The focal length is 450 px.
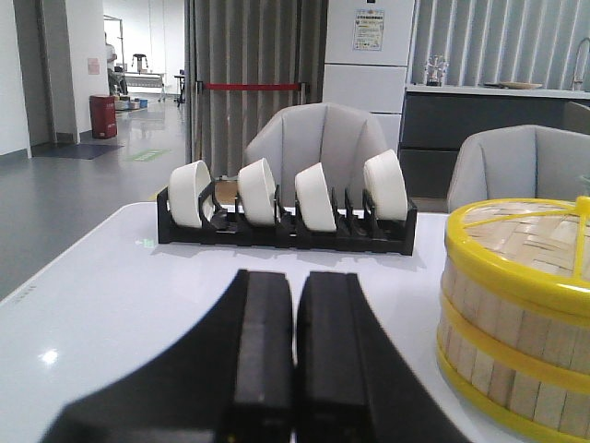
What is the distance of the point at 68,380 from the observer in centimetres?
40.9

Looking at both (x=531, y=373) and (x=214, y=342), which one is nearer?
(x=214, y=342)

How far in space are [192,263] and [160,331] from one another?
0.576 ft

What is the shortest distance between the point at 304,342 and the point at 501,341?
32.5 cm

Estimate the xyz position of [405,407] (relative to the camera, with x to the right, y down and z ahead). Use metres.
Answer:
(0.017, 0.033, 0.073)

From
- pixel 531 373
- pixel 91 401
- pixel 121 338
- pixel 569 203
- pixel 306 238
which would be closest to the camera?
pixel 91 401

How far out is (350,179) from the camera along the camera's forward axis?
5.060ft

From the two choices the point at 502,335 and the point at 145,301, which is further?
the point at 145,301

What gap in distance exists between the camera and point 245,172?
735 millimetres

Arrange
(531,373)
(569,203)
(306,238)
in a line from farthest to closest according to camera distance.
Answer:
(306,238) → (569,203) → (531,373)

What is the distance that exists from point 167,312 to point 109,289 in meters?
0.10

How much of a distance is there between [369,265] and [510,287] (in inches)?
13.36

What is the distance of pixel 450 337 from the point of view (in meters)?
0.42

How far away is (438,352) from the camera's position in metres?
0.45

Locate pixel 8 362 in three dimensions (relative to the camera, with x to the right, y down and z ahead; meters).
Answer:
(-0.270, 0.152, 0.429)

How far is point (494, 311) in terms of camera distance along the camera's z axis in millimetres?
360

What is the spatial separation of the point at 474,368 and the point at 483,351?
0.03m

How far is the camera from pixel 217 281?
60.4cm

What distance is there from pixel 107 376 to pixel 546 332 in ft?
1.22

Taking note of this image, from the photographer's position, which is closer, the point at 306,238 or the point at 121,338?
the point at 121,338

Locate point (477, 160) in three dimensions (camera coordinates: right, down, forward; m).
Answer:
(0.432, -0.097, 1.077)

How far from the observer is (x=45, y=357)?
0.44m

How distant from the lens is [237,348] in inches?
3.28
